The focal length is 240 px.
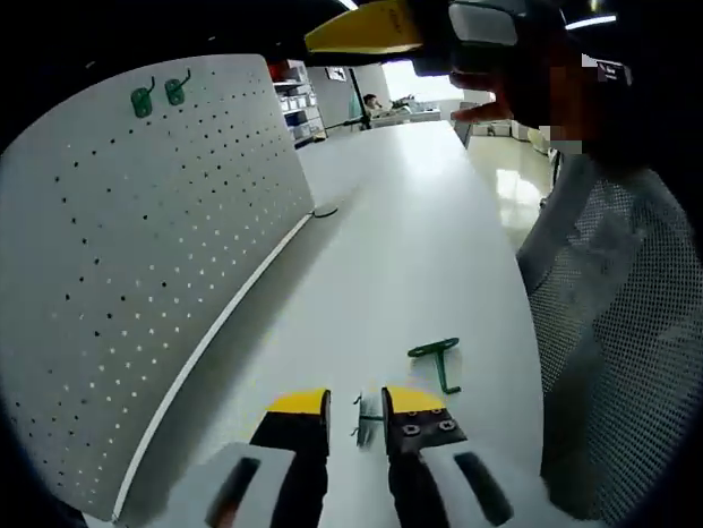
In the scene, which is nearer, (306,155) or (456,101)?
(306,155)

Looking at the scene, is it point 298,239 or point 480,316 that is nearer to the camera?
point 480,316

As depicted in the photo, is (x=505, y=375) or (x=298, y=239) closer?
(x=505, y=375)

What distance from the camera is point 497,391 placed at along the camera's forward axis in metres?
0.141

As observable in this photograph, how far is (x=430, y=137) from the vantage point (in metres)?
0.935

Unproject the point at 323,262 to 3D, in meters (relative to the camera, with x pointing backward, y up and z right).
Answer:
(-0.344, 0.002, -0.041)

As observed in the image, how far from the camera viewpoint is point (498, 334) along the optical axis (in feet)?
0.590

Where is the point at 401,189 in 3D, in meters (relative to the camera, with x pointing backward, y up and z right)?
(-0.490, 0.159, 0.106)

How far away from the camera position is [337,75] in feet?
5.311

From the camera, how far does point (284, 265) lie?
366mm

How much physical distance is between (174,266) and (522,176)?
3.488 m

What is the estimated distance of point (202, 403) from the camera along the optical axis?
0.191 meters

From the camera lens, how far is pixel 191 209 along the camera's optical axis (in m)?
0.246

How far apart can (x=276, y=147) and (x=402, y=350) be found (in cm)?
38.7

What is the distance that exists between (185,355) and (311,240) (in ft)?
0.892

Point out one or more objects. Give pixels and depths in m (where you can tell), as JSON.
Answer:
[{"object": "long white table", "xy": [420, 231], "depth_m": 0.342}, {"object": "white pegboard mounting plate", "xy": [136, 254]}, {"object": "small grey-green hook", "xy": [362, 417], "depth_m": 0.149}]

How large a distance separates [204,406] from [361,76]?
19.230ft

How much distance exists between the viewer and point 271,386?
19.8 cm
